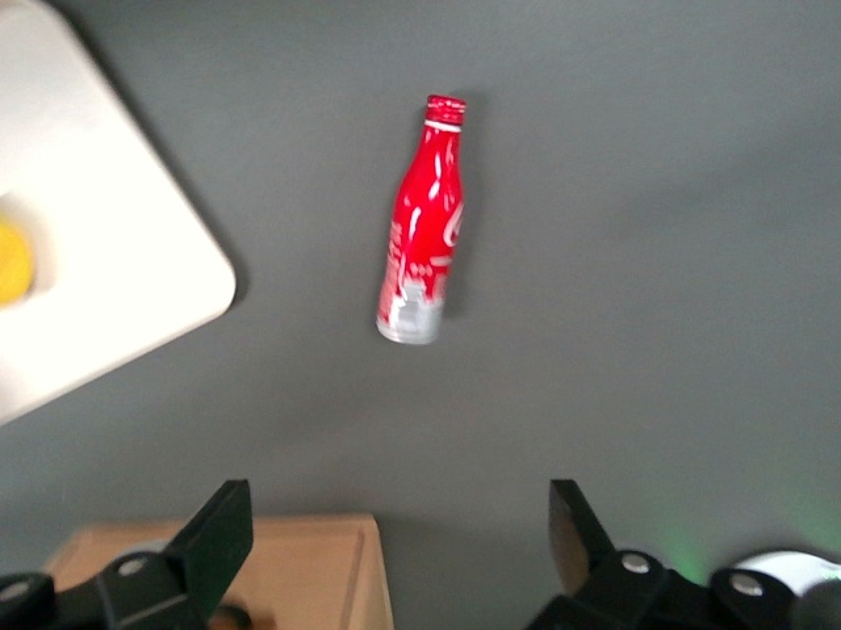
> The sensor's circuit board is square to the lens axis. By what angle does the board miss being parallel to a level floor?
22°
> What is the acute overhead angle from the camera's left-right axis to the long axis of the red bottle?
80°
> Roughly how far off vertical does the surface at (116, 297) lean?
89°
